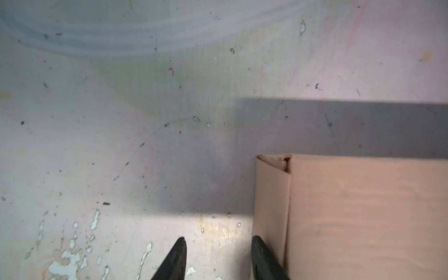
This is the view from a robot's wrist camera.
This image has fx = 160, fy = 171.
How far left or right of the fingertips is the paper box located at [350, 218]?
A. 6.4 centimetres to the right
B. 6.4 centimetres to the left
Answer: A. 6.4 centimetres to the right
